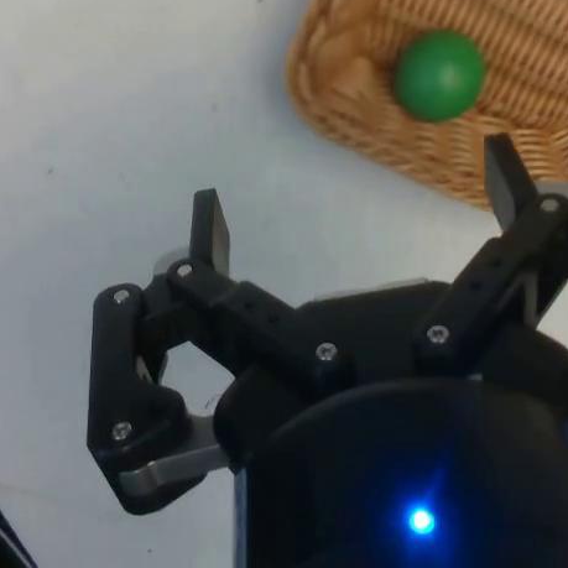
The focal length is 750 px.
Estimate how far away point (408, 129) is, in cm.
38.0
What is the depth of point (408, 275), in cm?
49.1
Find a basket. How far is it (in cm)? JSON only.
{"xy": [349, 116], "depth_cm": 36.6}
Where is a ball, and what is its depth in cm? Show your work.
Location: (438, 76)
Opposite edges: (439, 30), (439, 121)
Span in the image = 121 - 30 = 91 px
Real span ≈ 4.3 cm
Distance = focal length · real span / span in the image = 750 · 4.3 / 91 = 35.4 cm
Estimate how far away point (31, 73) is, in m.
0.426
